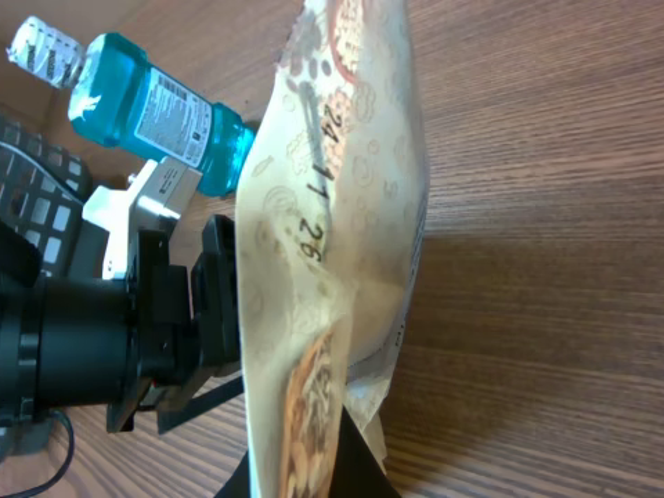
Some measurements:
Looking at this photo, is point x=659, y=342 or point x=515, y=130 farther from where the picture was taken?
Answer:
point x=515, y=130
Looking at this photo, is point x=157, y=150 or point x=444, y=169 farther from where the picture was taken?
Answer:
point x=157, y=150
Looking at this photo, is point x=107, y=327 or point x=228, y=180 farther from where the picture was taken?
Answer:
point x=228, y=180
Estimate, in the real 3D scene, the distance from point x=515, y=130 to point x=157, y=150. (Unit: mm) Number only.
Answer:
235
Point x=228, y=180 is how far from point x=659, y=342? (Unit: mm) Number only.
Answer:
297
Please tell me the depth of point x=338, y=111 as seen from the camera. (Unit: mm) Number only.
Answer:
78
